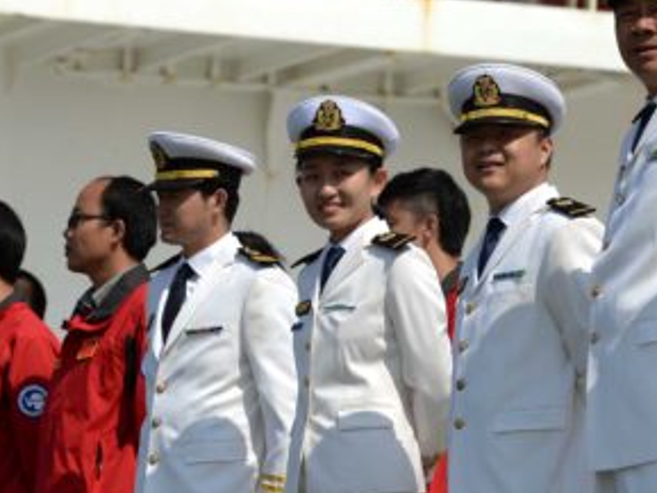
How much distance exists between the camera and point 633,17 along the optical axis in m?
11.0

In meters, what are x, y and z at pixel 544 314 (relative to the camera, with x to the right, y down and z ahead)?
(0.50, 0.16, 11.87)

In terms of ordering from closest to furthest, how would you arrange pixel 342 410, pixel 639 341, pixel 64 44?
pixel 639 341
pixel 342 410
pixel 64 44

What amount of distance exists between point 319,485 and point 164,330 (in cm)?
108

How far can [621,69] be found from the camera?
2028cm

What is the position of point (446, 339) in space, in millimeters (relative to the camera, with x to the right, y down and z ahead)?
(300, 236, 12961)

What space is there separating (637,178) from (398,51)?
9.00 meters

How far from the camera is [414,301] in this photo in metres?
12.8

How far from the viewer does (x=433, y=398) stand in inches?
508

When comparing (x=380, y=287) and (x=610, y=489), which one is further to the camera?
(x=380, y=287)

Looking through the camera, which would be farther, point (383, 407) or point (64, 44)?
point (64, 44)

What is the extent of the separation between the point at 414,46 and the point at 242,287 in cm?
642

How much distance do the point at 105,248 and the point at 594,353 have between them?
410cm

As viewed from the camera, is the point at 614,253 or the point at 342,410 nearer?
the point at 614,253

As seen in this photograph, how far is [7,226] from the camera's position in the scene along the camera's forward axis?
50.2ft

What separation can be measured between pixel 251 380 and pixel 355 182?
611 mm

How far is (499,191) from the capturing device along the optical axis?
482 inches

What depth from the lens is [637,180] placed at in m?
10.9

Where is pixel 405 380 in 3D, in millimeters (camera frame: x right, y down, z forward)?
(196, 340, 12948)

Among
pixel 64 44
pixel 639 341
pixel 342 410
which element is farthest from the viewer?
pixel 64 44

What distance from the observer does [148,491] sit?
13.3 metres

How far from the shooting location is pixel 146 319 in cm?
1410

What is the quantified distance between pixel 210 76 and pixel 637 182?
9854 millimetres
